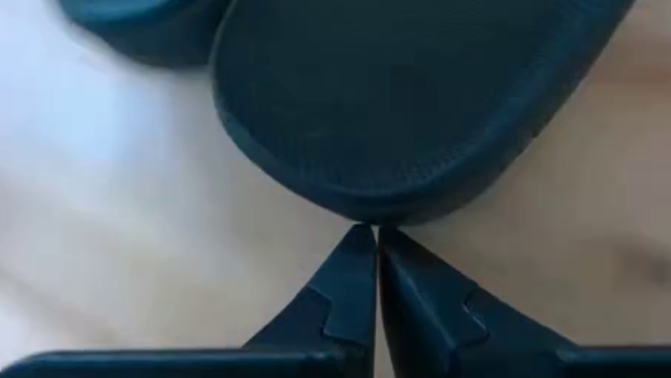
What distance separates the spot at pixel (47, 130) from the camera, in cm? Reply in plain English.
Seen from the camera, the spot at pixel (47, 130) lies at a depth of 18.2 cm.
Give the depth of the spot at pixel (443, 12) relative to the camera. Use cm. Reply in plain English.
The spot at pixel (443, 12) has a depth from the camera of 10.8 cm.
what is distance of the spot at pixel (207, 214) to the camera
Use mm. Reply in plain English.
Measured from the camera, the spot at pixel (207, 214) is 152 mm away.
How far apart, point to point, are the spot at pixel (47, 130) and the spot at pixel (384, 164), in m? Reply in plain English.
Straight-line distance, the spot at pixel (47, 130) to the spot at pixel (384, 164): 0.145 m.
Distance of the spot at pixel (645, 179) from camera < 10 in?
yep
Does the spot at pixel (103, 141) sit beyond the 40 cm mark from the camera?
nope
